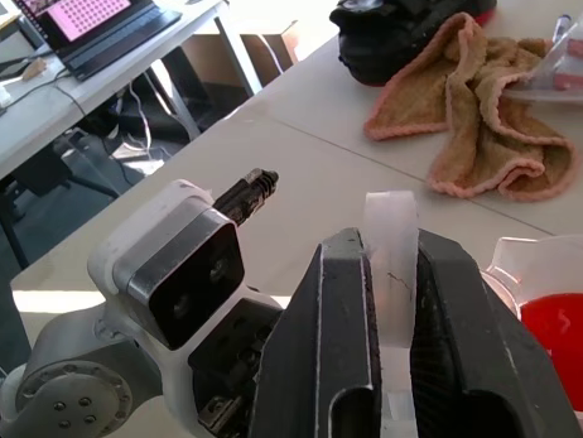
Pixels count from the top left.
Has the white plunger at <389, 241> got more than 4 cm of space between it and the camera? Yes
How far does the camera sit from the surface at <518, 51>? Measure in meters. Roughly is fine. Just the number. 0.51
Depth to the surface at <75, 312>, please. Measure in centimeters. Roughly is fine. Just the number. 27
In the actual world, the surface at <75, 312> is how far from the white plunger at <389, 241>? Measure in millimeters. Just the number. 230
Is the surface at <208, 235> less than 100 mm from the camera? No
